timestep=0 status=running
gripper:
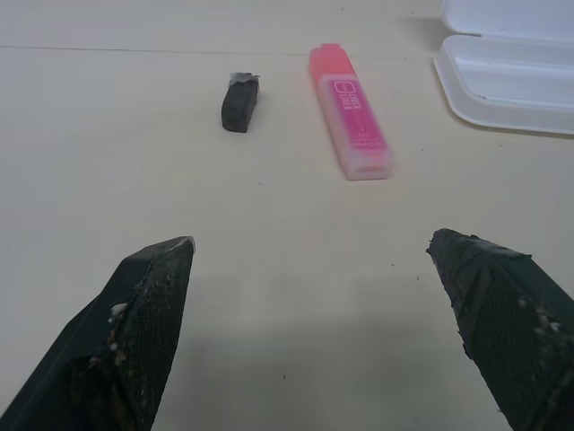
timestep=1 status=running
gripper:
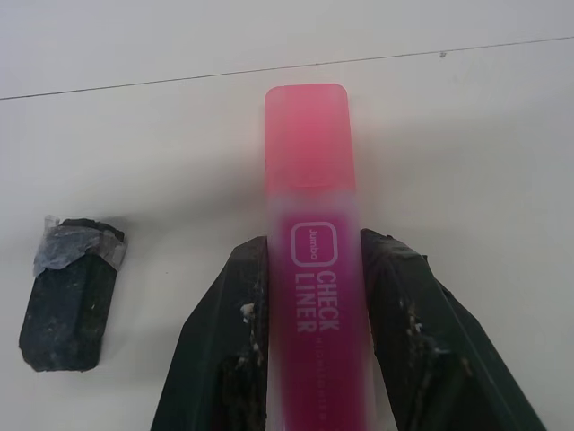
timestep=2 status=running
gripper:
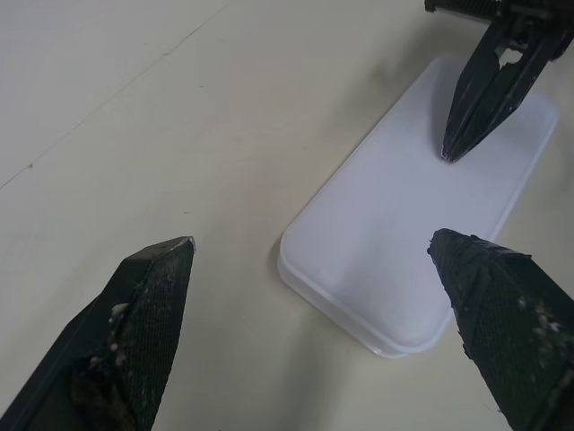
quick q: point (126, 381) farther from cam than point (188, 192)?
no

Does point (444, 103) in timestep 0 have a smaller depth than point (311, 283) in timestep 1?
no

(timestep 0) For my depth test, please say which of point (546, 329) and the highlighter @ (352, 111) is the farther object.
highlighter @ (352, 111)

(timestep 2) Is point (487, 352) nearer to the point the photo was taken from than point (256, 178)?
yes

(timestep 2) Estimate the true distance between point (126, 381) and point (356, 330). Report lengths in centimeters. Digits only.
13.4

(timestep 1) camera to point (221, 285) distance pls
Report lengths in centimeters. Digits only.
7.1

